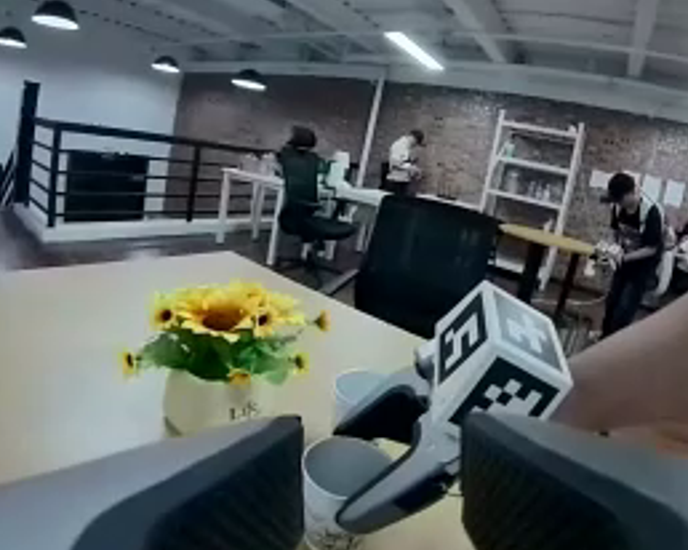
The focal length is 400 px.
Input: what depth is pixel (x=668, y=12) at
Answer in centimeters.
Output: 227 centimeters
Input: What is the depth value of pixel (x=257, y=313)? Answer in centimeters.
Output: 43 centimeters
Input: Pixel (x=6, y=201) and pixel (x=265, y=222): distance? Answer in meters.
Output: 3.08 meters
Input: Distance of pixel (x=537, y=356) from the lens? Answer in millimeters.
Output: 225 millimeters
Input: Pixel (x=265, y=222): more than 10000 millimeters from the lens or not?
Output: no
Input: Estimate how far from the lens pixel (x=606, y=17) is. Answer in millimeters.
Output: 2723 millimeters
